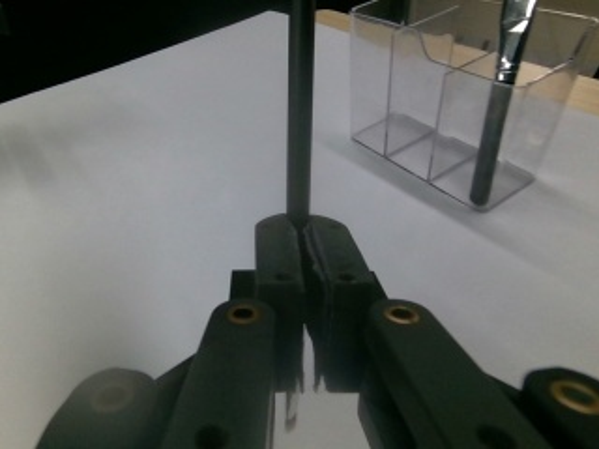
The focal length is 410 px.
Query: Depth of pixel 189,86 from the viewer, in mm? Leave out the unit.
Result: 448
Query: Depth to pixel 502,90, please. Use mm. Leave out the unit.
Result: 214
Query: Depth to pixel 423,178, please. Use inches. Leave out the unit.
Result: 11.5
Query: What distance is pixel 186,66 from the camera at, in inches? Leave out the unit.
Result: 19.4
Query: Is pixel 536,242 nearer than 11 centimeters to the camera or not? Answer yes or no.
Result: no
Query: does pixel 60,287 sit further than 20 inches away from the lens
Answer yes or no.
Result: no
